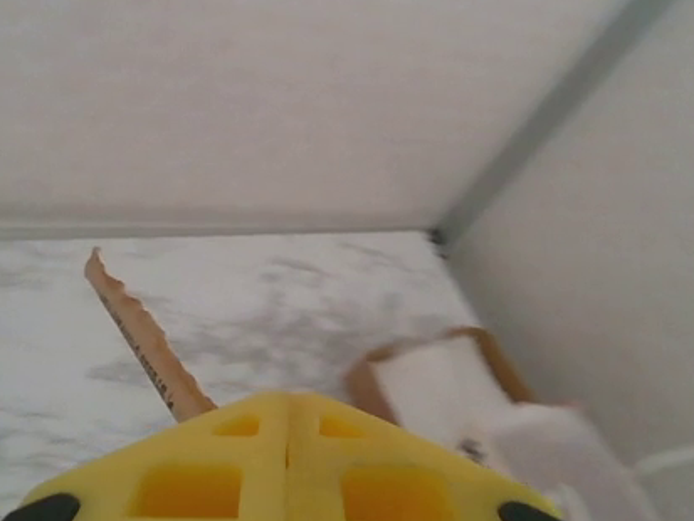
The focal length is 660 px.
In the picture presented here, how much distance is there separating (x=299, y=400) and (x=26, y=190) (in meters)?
0.66

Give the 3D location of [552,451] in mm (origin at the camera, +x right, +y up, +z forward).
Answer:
(154, -144, 523)

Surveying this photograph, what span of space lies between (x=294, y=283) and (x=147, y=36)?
0.37 m

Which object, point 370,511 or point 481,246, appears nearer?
point 370,511

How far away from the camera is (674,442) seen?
0.83 m

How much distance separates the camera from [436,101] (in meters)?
0.82

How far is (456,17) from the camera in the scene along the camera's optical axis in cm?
70.3

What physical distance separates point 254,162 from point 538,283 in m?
0.46

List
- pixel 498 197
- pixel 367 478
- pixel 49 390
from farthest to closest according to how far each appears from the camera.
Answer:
1. pixel 498 197
2. pixel 49 390
3. pixel 367 478

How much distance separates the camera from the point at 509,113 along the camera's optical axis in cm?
91.0

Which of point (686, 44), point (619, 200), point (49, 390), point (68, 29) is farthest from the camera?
point (619, 200)

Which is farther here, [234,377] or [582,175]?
[582,175]

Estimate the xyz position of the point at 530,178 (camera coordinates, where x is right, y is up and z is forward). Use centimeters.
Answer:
(26.3, 11.9, 97.4)

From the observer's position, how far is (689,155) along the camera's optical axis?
80.0 centimetres

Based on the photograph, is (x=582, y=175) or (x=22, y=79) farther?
(x=582, y=175)

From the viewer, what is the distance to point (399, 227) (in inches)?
40.66

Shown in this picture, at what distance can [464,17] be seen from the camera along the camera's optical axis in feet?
2.33

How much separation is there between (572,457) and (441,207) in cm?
56.7

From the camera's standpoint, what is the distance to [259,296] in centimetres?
78.8

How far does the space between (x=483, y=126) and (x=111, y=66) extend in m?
0.52

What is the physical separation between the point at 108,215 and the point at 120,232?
2.4 centimetres

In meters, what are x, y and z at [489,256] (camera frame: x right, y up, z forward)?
(0.217, 0.008, 1.035)

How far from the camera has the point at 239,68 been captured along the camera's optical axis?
0.64 meters
